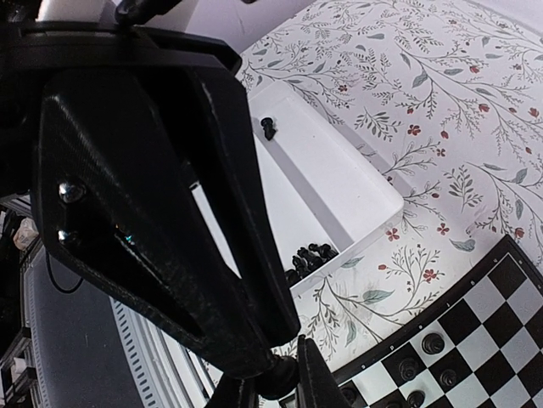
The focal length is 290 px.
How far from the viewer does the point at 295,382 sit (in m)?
0.07

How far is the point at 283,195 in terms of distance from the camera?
357 mm

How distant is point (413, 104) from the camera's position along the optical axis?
33.3 centimetres

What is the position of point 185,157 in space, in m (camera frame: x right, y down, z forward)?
(-0.023, -0.012, 0.075)

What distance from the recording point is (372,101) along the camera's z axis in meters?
0.36

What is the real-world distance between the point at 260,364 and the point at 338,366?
0.762 ft

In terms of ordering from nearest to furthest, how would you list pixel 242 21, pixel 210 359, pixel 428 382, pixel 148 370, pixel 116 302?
pixel 210 359 → pixel 428 382 → pixel 148 370 → pixel 116 302 → pixel 242 21

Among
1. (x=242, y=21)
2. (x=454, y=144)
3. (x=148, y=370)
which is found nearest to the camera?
(x=454, y=144)

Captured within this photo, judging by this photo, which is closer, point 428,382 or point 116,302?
point 428,382

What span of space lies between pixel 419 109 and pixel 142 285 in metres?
0.37

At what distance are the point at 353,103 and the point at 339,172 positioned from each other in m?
0.11

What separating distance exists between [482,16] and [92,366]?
0.91 m

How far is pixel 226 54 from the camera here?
104mm

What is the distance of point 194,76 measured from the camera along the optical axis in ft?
0.23

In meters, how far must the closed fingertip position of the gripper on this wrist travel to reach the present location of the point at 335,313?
0.20

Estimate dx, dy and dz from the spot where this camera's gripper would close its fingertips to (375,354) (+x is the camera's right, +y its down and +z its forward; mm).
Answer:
(92, 86, 135)

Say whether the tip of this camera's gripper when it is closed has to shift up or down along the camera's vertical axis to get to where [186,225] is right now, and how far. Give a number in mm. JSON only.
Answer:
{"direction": "up", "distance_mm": 48}

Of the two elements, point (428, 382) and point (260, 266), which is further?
point (428, 382)

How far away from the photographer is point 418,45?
367 millimetres

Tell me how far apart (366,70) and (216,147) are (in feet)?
1.30

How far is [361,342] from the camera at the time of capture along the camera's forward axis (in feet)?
0.83

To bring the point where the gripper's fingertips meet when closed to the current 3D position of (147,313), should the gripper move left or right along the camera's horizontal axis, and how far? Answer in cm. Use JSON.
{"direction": "left", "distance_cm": 3.5}

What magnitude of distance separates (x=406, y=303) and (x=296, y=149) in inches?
9.17

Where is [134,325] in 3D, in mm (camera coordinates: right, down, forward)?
(-207, 184, 373)

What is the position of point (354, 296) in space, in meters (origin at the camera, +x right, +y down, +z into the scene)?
(0.082, 0.095, 0.275)

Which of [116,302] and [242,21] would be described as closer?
[116,302]

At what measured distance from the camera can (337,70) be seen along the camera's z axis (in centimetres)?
41.2
